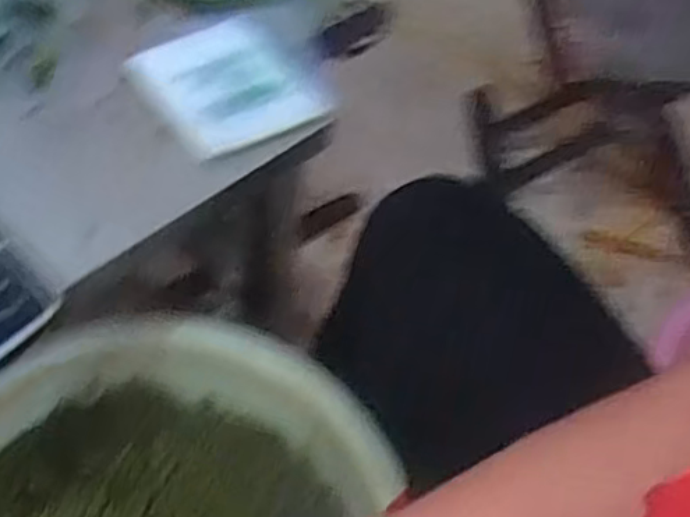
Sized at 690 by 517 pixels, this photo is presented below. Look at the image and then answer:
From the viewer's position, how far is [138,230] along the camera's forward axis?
0.579 meters

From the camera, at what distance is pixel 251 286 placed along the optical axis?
42.49 inches

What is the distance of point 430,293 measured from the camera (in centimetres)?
71.9

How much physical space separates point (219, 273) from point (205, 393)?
390 mm

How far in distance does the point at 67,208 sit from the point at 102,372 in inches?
6.14

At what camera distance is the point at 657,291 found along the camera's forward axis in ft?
3.857

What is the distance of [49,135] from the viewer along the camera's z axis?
2.064 feet

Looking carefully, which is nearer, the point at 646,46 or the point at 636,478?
the point at 636,478

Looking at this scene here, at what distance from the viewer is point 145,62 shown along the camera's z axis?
69.1cm

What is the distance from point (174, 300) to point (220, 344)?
397 millimetres

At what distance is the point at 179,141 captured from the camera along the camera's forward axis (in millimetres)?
642

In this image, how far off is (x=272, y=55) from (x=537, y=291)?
0.288m

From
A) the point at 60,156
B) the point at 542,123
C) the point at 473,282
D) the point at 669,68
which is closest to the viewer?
the point at 60,156

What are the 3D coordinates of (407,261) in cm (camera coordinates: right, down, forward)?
(4.7, 0.3, 69.3)

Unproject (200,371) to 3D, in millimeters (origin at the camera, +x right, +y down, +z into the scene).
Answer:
(-118, 92, 673)

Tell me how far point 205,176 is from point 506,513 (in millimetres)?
319

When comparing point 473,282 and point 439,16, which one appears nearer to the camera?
point 473,282

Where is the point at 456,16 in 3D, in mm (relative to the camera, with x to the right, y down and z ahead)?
(172, -394, 1457)

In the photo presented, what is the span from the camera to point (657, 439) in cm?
41.9

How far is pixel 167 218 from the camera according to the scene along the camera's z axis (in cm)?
58.9

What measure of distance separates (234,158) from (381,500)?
27.2 centimetres

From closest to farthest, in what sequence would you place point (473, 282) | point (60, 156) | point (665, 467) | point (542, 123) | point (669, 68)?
1. point (665, 467)
2. point (60, 156)
3. point (473, 282)
4. point (669, 68)
5. point (542, 123)
